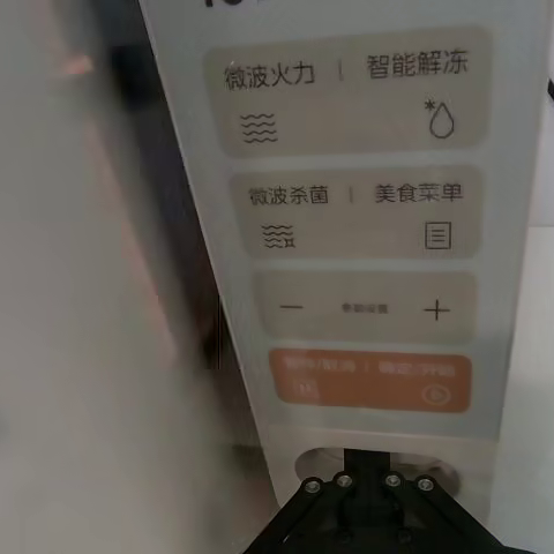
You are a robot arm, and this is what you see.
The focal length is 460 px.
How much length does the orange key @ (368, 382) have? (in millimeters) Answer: ~59 mm.
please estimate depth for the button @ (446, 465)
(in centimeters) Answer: ~15 cm.
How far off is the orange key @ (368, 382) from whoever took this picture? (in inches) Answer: ~5 in.
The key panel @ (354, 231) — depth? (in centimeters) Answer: ~11 cm.
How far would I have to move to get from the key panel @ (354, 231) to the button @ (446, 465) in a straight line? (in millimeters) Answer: ~89 mm.
